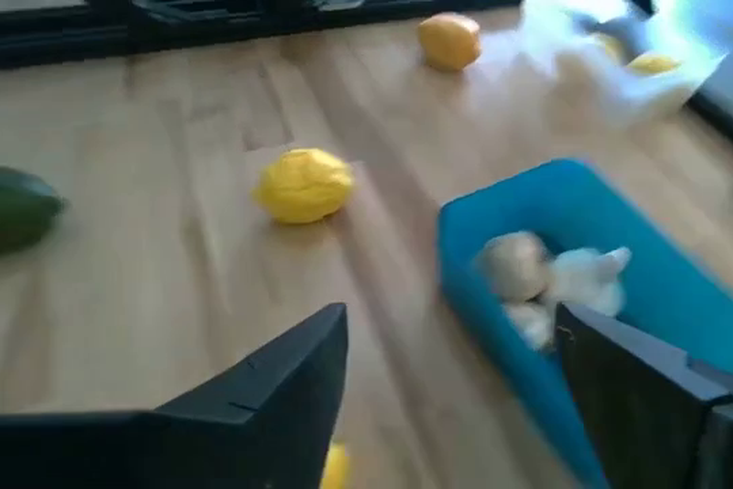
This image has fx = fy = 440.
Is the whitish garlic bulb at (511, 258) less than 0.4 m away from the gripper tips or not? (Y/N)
Y
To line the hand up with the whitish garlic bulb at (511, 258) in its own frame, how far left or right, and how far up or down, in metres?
right 0.045; down 0.047
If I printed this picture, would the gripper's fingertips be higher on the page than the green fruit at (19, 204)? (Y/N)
N
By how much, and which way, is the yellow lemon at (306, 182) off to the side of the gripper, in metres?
left 0.089
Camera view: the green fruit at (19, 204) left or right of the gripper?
left
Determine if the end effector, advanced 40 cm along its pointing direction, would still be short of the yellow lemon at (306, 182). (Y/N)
N
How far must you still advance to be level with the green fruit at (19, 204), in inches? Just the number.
6.8
